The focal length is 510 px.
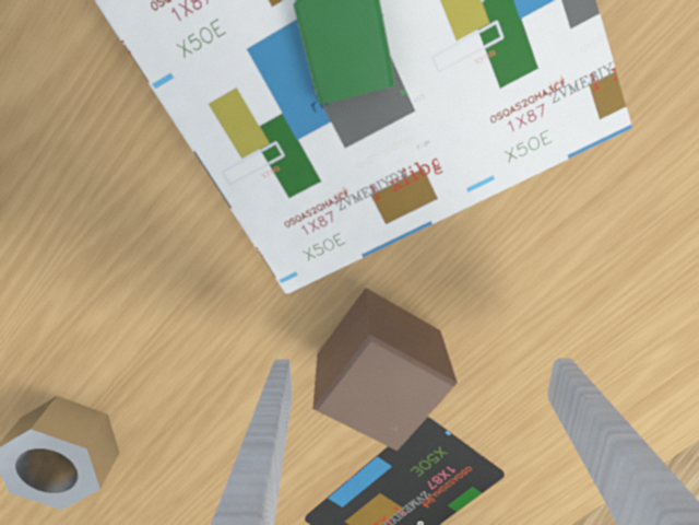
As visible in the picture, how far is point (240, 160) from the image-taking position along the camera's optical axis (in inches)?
5.98

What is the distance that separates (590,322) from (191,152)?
0.166 metres

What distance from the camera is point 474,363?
0.696 ft

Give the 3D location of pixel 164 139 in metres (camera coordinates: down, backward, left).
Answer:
(-0.042, -0.173, 0.063)

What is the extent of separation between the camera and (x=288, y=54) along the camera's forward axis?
14.0 centimetres

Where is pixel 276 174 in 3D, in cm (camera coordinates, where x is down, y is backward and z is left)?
(-2.7, -15.4, 2.2)

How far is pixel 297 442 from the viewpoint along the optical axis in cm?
22.9

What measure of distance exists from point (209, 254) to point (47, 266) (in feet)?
0.202

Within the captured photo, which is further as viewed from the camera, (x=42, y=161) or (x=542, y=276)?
(x=542, y=276)

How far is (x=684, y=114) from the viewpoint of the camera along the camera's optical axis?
171 millimetres

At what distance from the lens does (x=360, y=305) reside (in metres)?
0.189

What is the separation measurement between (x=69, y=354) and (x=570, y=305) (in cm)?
20.4

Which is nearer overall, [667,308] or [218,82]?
[218,82]

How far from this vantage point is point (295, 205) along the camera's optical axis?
15.8 cm

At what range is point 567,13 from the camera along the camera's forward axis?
136 millimetres

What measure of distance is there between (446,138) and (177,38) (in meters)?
0.080

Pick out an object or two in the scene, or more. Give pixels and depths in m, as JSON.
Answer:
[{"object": "plug", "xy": [344, 47], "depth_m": 0.131}, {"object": "card", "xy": [411, 482], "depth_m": 0.239}, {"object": "nut", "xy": [50, 468], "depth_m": 0.222}, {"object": "cube", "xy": [382, 371], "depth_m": 0.169}]

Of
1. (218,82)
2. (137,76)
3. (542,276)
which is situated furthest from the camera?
(542,276)
